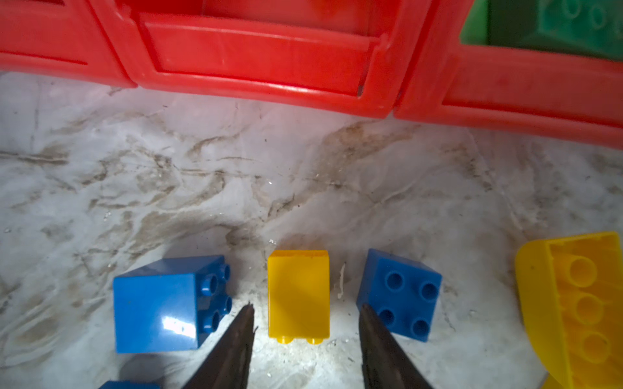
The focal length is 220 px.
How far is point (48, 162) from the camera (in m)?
0.134
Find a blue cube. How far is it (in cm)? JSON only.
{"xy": [172, 299], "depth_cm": 9.7}
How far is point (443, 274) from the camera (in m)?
0.122
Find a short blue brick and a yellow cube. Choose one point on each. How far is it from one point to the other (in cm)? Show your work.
Short blue brick: pixel (399, 288), depth ≈ 10.0 cm
Yellow cube: pixel (297, 268), depth ≈ 11.0 cm
Difference across the image ≈ 4.8 cm
Depth difference = 11.0 - 10.0 = 1.0 cm
Total distance = √(difference across the image² + depth difference²) = √(4.8² + 1.0²) = 4.9 cm
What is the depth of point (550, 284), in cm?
9.9
